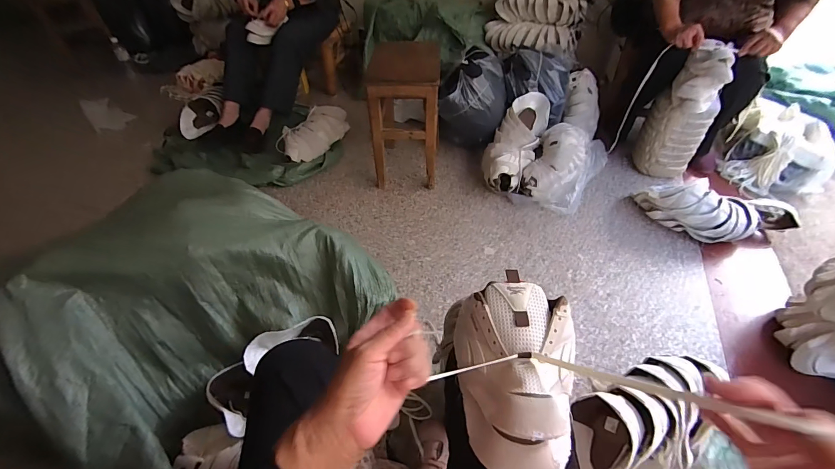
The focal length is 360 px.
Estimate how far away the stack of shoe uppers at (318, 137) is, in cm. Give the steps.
Opposite edges: (284, 154), (345, 110)
Actual span: about 30.4 cm
Apparent span = sqrt((345 - 284)^2 + (154 - 110)^2) = 75 px
Depth = focal length * actual span / apparent span = 360 * 30.4 / 75 = 145.9 cm
